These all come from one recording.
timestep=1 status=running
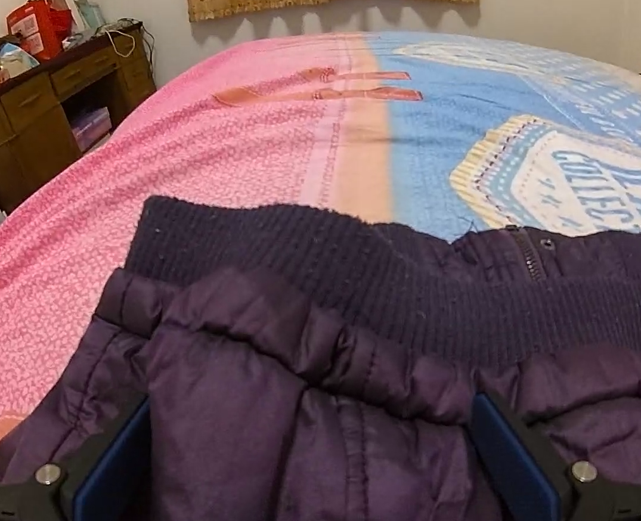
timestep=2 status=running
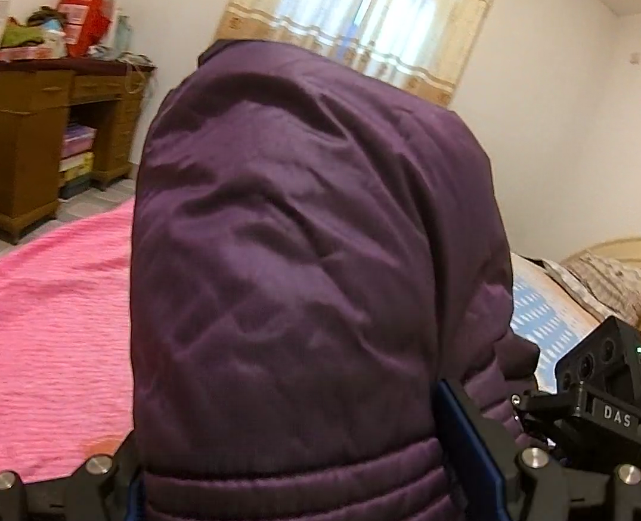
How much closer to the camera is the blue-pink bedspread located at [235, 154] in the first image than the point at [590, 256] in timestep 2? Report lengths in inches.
48 inches

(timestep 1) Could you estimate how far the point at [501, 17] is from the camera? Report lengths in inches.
54 inches

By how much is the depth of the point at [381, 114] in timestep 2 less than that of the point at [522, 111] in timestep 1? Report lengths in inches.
10 inches

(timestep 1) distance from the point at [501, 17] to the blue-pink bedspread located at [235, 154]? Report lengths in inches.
73 inches

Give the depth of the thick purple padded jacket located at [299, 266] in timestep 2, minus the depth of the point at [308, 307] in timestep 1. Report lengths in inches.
-2 inches

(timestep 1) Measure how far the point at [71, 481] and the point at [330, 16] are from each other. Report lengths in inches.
77 inches

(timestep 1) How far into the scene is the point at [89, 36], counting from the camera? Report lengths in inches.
51 inches

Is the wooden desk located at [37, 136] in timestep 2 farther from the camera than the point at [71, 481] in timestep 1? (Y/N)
Y

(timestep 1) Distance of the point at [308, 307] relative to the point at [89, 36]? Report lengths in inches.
79 inches

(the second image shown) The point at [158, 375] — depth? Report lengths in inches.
3 inches

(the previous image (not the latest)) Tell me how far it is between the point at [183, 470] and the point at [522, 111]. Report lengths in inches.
18 inches

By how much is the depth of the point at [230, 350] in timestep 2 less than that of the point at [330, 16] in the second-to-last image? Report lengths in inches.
58 inches

